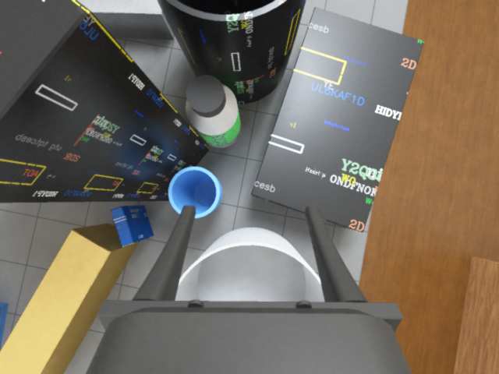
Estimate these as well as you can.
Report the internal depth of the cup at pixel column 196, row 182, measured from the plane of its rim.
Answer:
6.5 centimetres
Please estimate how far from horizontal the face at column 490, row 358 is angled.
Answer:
90 deg
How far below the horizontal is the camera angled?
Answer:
87 deg
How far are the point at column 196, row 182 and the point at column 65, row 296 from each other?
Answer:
15.9 centimetres
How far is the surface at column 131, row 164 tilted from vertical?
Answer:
0 deg
